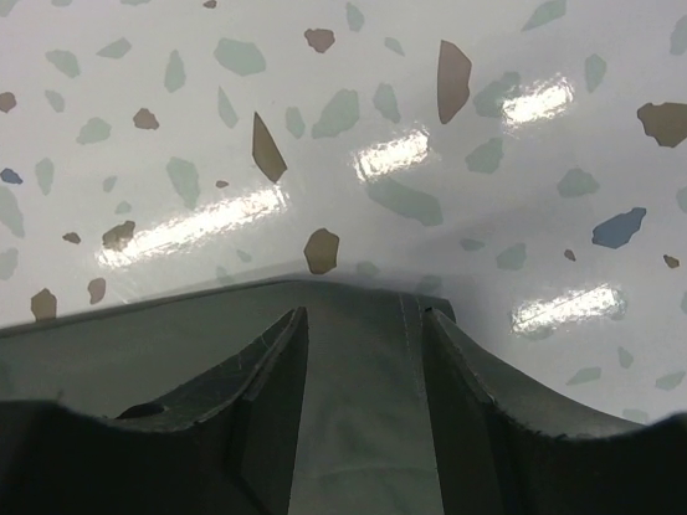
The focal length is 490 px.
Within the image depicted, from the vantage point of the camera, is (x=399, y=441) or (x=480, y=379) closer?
(x=480, y=379)

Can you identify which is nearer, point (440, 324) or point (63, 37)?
point (440, 324)

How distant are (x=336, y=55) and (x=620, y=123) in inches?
4.02

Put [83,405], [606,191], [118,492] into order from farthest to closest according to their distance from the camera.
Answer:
[83,405] > [606,191] > [118,492]

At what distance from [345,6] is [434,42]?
0.034 m

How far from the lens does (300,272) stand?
200mm

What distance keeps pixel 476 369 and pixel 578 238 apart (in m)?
0.103

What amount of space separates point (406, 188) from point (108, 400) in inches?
6.86

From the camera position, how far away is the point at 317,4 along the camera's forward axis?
0.575 feet

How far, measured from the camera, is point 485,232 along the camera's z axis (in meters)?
0.180

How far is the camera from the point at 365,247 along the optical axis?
191 millimetres

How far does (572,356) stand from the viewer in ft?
0.599

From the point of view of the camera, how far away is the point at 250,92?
0.617ft

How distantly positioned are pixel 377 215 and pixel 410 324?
0.046m

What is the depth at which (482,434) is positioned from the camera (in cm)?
6.9

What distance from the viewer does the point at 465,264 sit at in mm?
184

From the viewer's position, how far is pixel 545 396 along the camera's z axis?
8.0cm

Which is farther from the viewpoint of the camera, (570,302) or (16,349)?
(16,349)

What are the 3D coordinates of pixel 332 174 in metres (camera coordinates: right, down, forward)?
(-0.004, -0.032, 0.188)

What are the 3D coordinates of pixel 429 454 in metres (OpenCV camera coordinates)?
(0.037, 0.084, 0.205)

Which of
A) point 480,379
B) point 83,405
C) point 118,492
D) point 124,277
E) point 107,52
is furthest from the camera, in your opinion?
point 83,405

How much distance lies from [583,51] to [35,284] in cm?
24.8

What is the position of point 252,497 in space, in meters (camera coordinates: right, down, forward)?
(-0.015, 0.039, 0.079)
